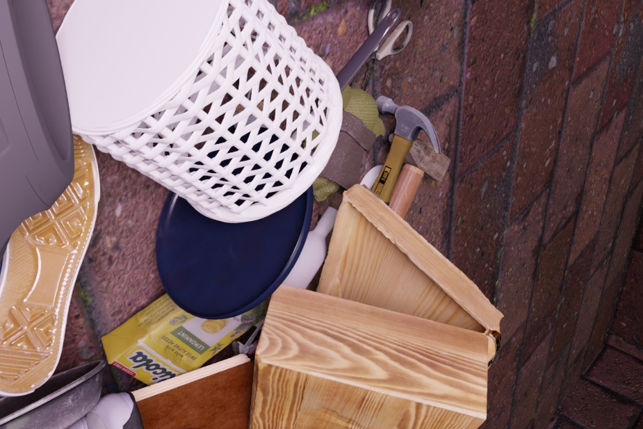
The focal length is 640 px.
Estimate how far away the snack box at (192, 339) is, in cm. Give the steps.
Edge pixels: (148, 384), (267, 300)
True span ~ 16.7 cm
Apparent span = sqrt((267 - 148)**2 + (384 - 300)**2) = 146 px
Distance from the camera = focal length * true span / apparent span = 640 * 16.7 / 146 = 73.2 cm
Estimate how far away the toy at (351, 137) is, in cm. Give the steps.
Edge pixels: (357, 88), (322, 201)
True span ~ 15.4 cm
Apparent span = sqrt((357 - 322)**2 + (201 - 88)**2) = 118 px
Distance from the camera = focal length * true span / apparent span = 640 * 15.4 / 118 = 83.5 cm
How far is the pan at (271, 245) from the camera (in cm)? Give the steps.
Edge pixels: (161, 216), (398, 18)
True span ~ 30.2 cm
Apparent span = sqrt((398 - 161)**2 + (216 - 18)**2) = 309 px
Distance from the camera = focal length * true span / apparent span = 640 * 30.2 / 309 = 62.6 cm
